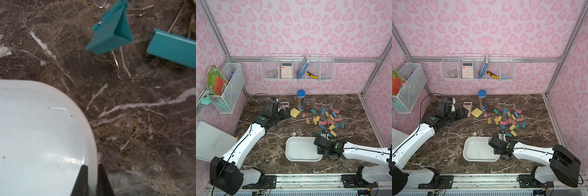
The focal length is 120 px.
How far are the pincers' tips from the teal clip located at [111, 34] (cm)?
10

